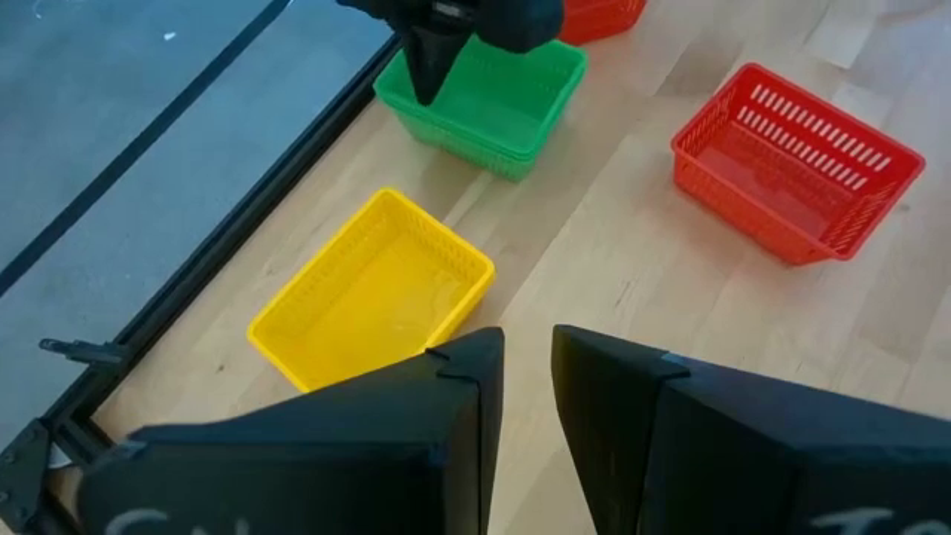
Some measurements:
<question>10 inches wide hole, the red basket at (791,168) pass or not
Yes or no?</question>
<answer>Yes.</answer>
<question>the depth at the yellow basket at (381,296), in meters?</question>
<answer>Approx. 0.393 meters.</answer>
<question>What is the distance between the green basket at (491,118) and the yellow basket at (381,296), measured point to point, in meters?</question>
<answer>Approx. 0.206 meters.</answer>
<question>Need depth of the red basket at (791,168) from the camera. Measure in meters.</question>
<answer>Approx. 0.430 meters.</answer>
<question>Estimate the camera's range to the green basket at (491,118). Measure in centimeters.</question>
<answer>Approx. 46.6 centimeters.</answer>
